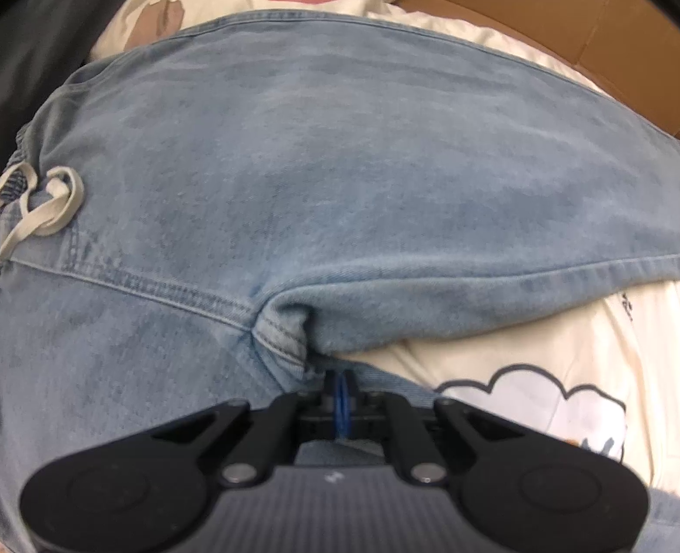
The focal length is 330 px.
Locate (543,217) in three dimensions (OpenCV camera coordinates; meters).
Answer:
(0.136, -0.041, 0.182)

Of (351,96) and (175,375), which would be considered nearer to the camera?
(175,375)

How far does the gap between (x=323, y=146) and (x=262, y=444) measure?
16.2cm

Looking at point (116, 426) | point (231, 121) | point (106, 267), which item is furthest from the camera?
point (231, 121)

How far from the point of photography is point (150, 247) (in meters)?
0.15

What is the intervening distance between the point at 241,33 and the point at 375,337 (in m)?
0.27

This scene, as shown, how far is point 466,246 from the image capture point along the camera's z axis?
16.5 centimetres

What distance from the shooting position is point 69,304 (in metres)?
0.14

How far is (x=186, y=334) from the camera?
137 mm

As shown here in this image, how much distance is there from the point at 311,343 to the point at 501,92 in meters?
0.26

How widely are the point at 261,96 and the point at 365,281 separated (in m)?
0.15

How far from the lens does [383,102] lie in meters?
0.20

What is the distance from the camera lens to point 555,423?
144 mm

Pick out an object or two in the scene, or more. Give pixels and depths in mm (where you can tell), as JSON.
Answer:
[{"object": "cream printed bedsheet", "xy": [598, 343], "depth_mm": 165}, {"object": "white drawstring", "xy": [42, 209]}]

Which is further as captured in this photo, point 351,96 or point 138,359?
point 351,96

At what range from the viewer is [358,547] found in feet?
0.12

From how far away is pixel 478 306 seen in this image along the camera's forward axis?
141 millimetres

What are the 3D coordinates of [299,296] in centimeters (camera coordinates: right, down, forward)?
(-1.7, 0.8, 13.3)
